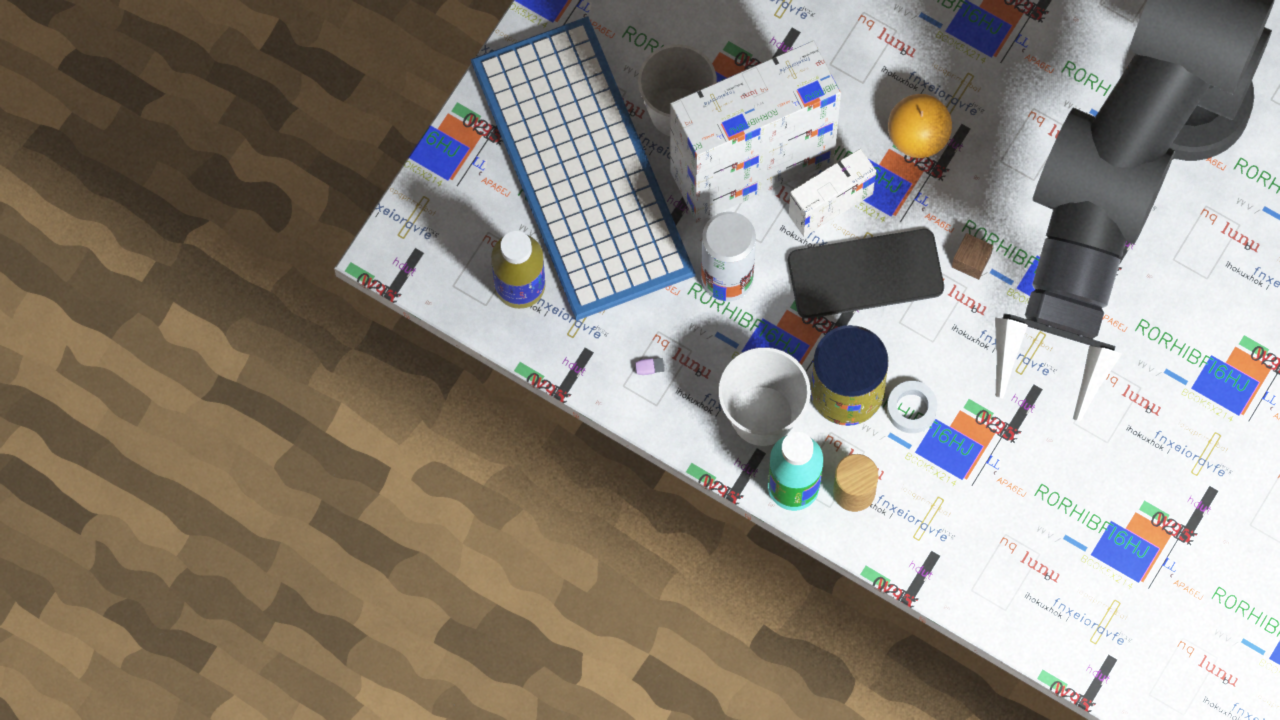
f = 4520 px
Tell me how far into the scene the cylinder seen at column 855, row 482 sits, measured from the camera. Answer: about 14.7 feet
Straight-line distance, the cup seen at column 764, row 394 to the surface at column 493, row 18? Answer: about 4.0 feet
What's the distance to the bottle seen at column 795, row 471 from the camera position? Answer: about 14.5 feet
